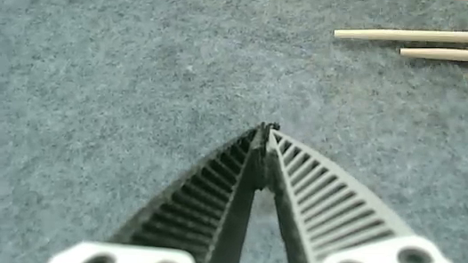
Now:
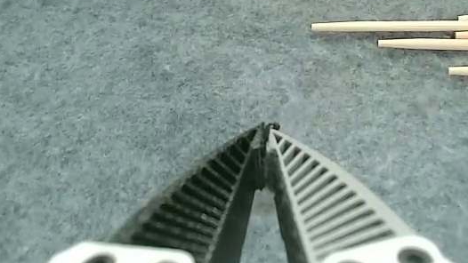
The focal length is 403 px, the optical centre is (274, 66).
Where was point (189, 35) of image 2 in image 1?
[212, 36]
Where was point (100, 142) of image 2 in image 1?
[123, 138]
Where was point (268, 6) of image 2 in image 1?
[291, 11]
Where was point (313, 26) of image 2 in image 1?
[336, 32]
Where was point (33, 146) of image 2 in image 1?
[57, 139]
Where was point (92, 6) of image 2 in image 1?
[117, 5]
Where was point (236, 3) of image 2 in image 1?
[259, 7]
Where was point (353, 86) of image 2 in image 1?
[374, 93]
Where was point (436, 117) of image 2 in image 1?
[457, 128]
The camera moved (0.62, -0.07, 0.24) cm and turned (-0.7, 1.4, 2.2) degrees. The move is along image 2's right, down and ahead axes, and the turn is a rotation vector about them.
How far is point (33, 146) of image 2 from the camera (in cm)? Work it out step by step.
In image 1: (57, 139)
Lens distortion: small
With the camera's turn undone = (57, 139) rotated by (0.7, -1.4, -2.2) degrees = (48, 143)
Disparity in x = 48 − 33 = 15 px
Pixels from centre = 48 − 274 = -226 px
Depth = (focal length × move right − pixels from centre × move ahead) ÷ disparity = (403 × 0.62 − (-226) × 0.24) ÷ 15 = (249.86 − (-54.24)) ÷ 15 = 304.1 ÷ 15 = 20.3 cm
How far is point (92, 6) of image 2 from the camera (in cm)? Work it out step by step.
In image 1: (117, 5)
Lens distortion: small
With the camera's turn undone = (117, 5) rotated by (0.7, -1.4, -2.2) degrees = (103, 6)
Disparity in x = 103 − 92 = 11 px
Pixels from centre = 103 − 274 = -171 px
Depth = (focal length × move right − pixels from centre × move ahead) ÷ disparity = (403 × 0.62 − (-171) × 0.24) ÷ 11 = (249.86 − (-41.04)) ÷ 11 = 290.9 ÷ 11 = 26.4 cm
